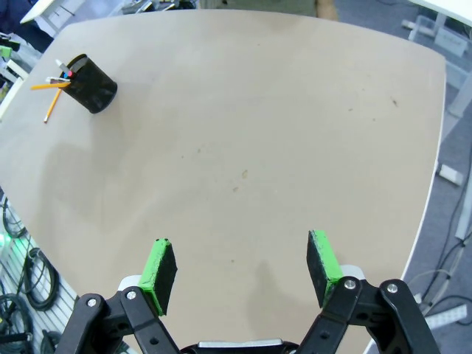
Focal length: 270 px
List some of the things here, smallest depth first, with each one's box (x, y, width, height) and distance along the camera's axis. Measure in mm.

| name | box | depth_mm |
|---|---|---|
| black pencil cup | [63, 54, 54, 60] | 418 |
| coiled black cable | [22, 248, 38, 63] | 590 |
| coiled black cable | [2, 197, 25, 41] | 647 |

